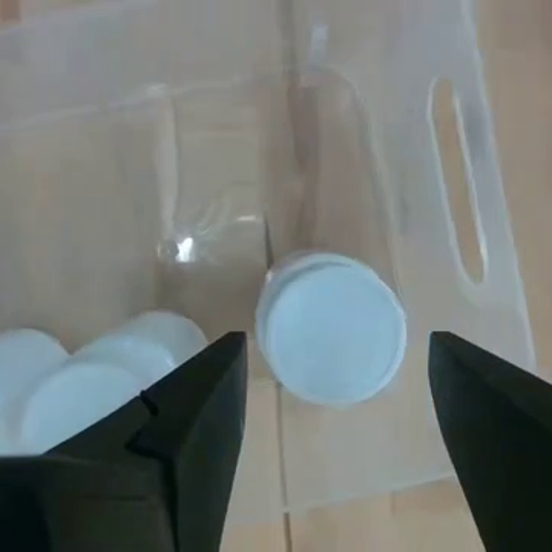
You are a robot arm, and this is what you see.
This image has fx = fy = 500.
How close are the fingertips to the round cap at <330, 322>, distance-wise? 16 mm.
